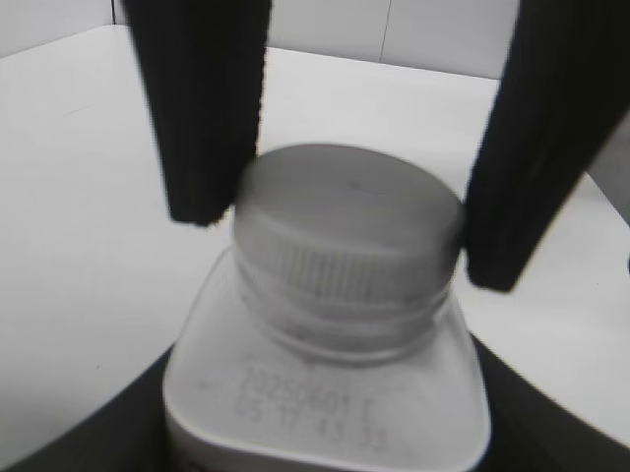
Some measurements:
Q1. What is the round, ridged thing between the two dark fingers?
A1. It is the screw cap of a bottle.

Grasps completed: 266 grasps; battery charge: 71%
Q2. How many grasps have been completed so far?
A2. 266 grasps

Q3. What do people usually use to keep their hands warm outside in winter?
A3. Gloves or mittens

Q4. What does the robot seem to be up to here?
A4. It seems to be gripping a bottle by its cap, perhaps to pick it up or twist it open.

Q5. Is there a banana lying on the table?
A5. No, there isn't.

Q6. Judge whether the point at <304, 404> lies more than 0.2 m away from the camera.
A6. No

